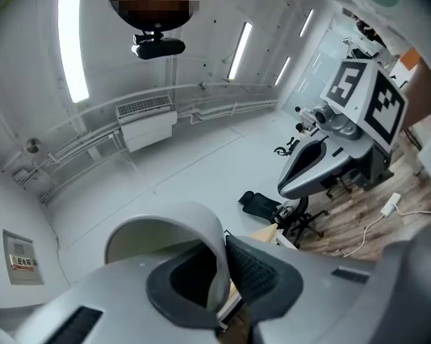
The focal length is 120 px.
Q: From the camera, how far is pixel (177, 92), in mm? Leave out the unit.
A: 2317
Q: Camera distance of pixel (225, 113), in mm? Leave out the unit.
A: 2805
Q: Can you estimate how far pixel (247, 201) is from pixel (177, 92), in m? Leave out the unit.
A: 2.599
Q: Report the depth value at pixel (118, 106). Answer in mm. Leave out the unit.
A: 1256
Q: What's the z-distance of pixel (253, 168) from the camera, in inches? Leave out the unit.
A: 98.2
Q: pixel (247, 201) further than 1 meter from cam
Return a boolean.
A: True
